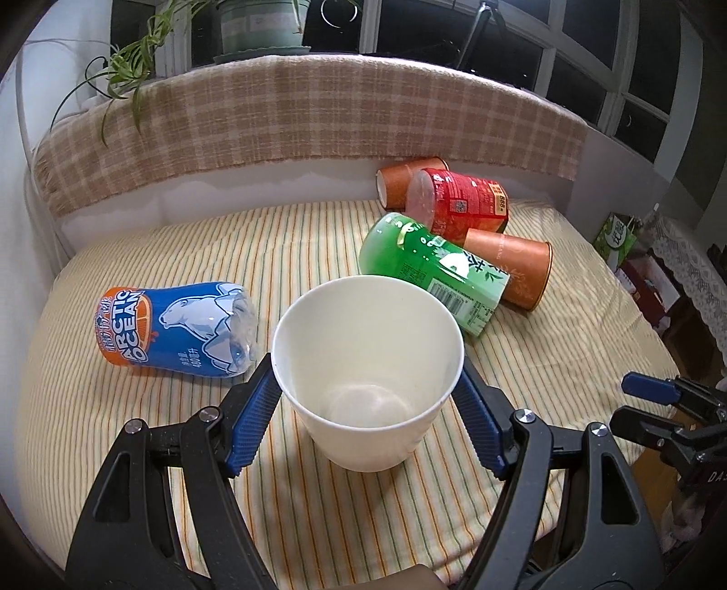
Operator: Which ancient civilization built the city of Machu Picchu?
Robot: Machu Picchu was built by the Inca civilization.
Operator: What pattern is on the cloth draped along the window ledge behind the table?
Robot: A pinkish-brown plaid check
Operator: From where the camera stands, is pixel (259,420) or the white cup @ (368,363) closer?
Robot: pixel (259,420)
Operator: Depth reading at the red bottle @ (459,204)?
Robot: 0.254 m
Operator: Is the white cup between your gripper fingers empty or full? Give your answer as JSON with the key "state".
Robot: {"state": "empty"}
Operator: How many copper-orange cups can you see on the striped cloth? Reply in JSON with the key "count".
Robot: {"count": 2}
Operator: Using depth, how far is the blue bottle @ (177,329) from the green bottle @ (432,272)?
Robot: 0.180 m
